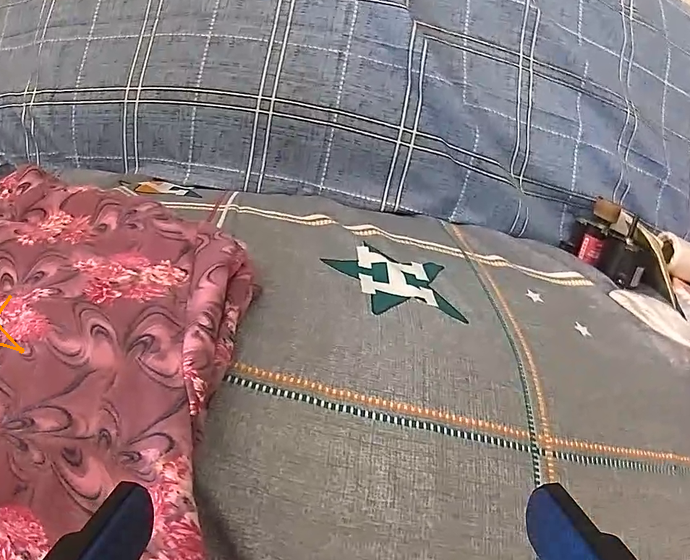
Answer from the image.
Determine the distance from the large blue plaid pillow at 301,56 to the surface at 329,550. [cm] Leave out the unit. 46.7
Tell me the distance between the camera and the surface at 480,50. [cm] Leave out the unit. 46.0
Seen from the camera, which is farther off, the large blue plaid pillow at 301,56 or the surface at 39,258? large blue plaid pillow at 301,56
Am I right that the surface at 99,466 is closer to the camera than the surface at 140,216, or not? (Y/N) Y.
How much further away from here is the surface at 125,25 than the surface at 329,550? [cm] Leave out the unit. 25.2
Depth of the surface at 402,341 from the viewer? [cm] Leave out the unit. 28.6
